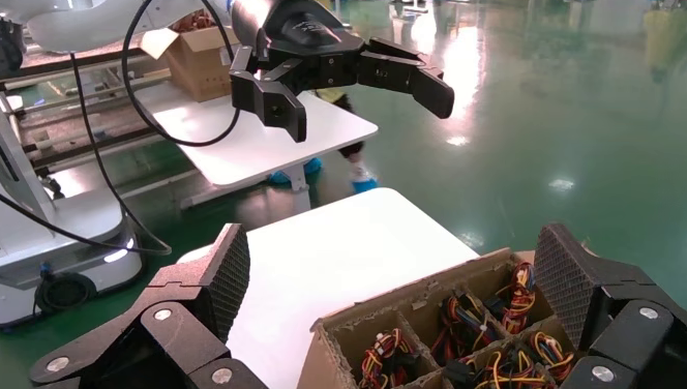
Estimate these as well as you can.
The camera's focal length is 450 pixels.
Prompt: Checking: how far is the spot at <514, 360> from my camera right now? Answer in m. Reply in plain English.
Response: 0.39 metres or so.

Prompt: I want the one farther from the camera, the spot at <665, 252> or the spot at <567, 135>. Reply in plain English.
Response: The spot at <567, 135> is the more distant one.

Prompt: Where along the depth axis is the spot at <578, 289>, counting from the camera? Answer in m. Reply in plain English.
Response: About 0.11 metres.

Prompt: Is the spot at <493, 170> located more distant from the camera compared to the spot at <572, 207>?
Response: yep

